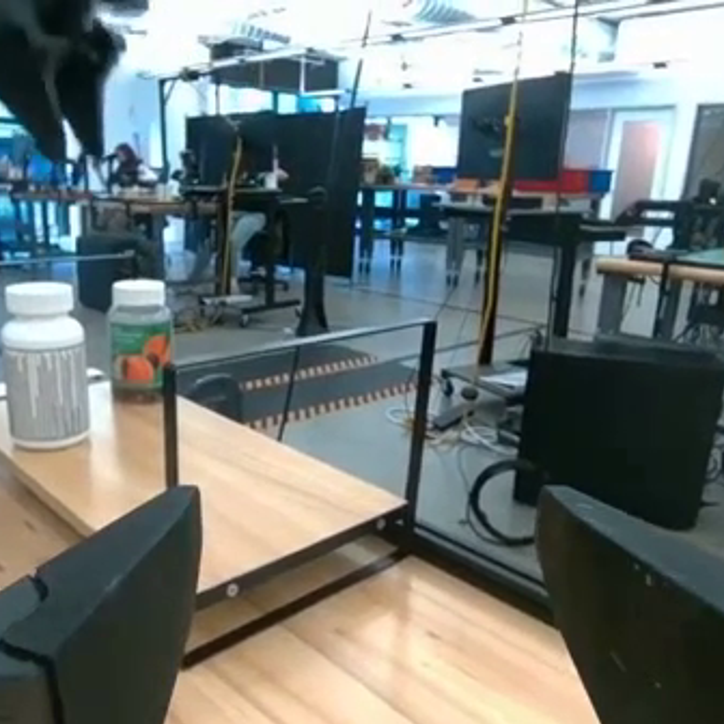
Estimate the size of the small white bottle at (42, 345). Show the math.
Physical size ≈ 13.6 cm
Edge pixels: (37, 284), (53, 449)
Apparent size = √((53 - 37)² + (449 - 284)²) = 166 px
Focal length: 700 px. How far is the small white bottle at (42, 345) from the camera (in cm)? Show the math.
Distance from the camera = focal length · physical size / apparent size = 700 · 13.6 / 166 = 57.3 cm
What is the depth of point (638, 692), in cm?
8.0
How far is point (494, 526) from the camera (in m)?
2.190
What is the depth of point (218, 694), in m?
0.379
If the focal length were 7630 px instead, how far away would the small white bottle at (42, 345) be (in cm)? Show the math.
Distance from the camera = focal length · physical size / apparent size = 7630 · 13.6 / 166 = 625.1 cm
